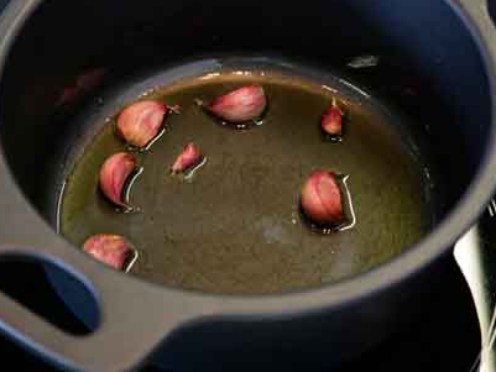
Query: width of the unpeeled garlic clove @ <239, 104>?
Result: 18 millimeters.
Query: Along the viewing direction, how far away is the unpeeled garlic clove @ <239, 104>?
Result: 721 millimeters.
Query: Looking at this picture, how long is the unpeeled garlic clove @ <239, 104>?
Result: 31 millimeters.
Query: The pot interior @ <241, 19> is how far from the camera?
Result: 742 millimeters.
